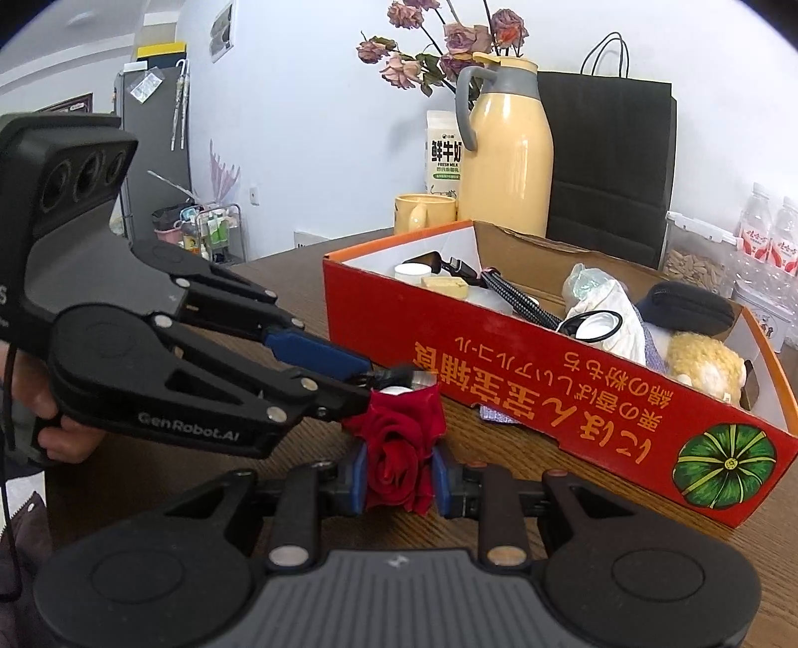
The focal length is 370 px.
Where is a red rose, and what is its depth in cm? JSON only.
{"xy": [400, 430], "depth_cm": 14.0}
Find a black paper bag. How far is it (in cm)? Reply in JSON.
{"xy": [613, 127], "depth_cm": 40.6}
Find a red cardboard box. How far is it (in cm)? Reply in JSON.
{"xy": [633, 404], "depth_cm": 15.3}
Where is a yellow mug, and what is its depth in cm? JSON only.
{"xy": [414, 212], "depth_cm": 48.2}
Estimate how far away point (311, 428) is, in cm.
21.3
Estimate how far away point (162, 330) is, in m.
0.112
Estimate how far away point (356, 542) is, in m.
0.151
